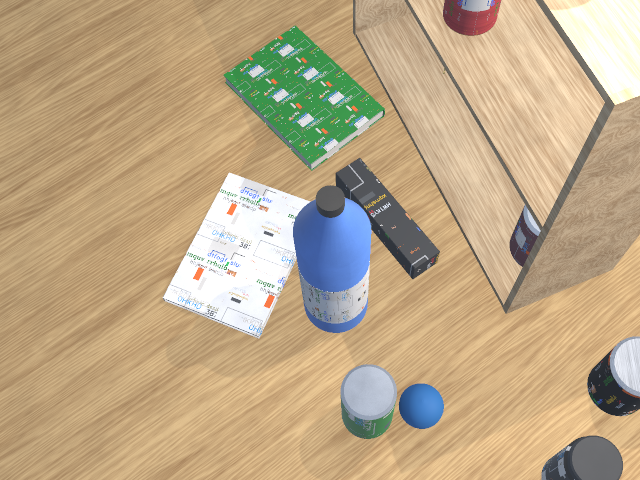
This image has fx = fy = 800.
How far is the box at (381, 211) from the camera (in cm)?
114.8
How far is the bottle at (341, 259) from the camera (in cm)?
91.1
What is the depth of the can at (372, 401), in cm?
91.9
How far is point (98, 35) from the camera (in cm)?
131.8
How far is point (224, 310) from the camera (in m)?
1.095
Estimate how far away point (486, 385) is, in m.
1.052
